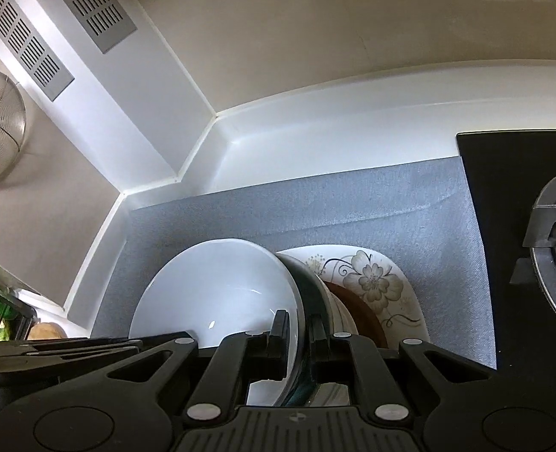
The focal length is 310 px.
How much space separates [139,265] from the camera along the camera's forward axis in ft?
1.506

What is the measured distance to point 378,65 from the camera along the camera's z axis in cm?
38.9

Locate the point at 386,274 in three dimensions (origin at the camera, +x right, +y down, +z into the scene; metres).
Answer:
(0.085, 0.038, 0.242)

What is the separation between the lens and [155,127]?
1.363ft

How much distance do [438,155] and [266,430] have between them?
1.176 ft

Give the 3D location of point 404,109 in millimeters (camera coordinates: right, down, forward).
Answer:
(173, -165, 406)

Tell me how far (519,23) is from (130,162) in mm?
574

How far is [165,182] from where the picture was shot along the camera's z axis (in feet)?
1.533

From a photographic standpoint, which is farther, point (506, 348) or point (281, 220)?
point (281, 220)

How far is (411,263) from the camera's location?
0.265 meters

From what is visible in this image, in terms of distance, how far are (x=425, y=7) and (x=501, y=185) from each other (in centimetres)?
23.4

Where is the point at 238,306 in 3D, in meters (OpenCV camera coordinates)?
(-0.023, 0.047, 0.183)

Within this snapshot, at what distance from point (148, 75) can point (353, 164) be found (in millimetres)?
308

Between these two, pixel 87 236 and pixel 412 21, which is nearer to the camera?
pixel 412 21

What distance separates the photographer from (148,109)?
0.403m

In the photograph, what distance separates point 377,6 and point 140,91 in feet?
1.070

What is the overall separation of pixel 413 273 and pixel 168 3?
46.2 centimetres

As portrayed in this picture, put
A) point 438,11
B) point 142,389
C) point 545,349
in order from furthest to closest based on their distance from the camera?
1. point 438,11
2. point 545,349
3. point 142,389

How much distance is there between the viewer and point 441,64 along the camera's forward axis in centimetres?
35.5

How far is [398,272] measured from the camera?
237 mm

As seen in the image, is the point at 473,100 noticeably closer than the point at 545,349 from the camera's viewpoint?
No

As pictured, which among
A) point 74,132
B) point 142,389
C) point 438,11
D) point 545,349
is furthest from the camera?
point 74,132

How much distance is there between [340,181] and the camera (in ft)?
1.198
